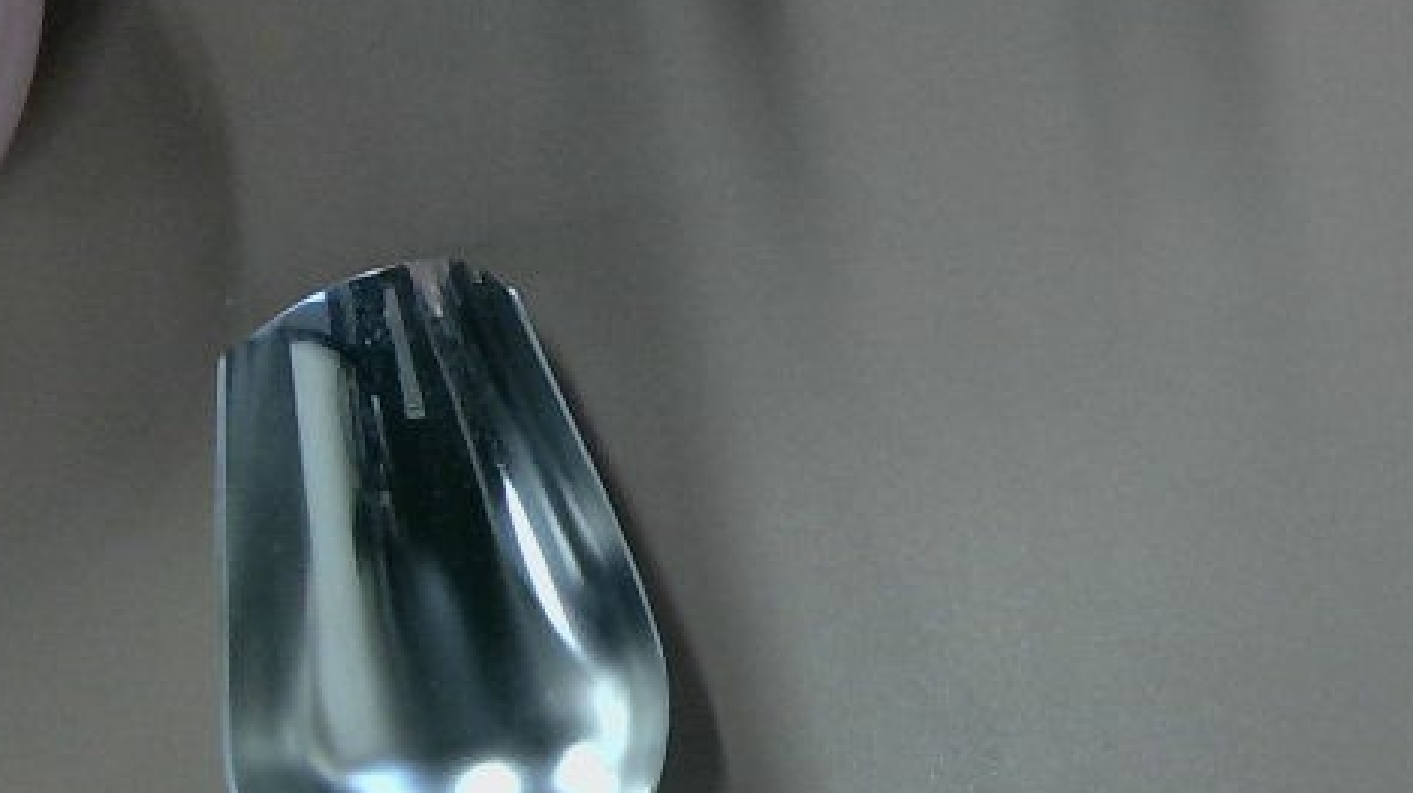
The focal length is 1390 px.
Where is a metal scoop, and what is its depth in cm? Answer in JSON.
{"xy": [444, 652], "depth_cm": 30.7}
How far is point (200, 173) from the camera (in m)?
0.33
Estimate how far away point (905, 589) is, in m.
0.33
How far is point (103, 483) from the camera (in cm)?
33.3
